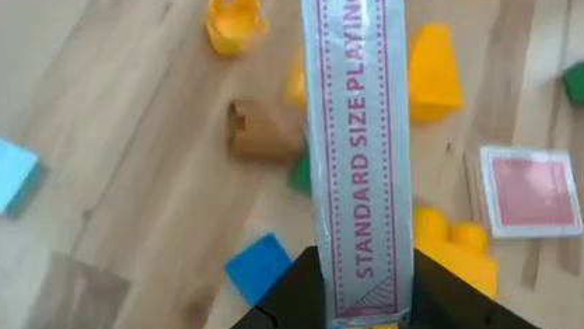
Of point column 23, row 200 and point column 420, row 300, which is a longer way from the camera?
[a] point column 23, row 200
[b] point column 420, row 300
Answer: [a] point column 23, row 200
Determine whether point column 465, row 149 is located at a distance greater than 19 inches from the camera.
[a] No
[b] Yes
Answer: [a] No
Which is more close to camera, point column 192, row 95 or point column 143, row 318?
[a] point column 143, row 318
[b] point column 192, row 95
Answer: [a] point column 143, row 318
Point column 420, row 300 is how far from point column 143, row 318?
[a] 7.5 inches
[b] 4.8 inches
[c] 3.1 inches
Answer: [a] 7.5 inches
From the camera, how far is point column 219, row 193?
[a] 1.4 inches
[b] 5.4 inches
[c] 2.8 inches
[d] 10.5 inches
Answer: [d] 10.5 inches
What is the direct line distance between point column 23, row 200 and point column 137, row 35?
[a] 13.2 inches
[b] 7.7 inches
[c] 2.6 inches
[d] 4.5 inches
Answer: [d] 4.5 inches
